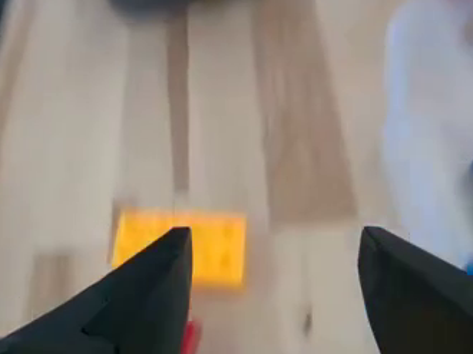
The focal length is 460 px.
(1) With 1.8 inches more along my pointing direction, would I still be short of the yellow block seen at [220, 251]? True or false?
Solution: true
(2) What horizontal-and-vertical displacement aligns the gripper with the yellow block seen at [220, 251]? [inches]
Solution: Jog 0.6 inches to the left and 2.3 inches down.
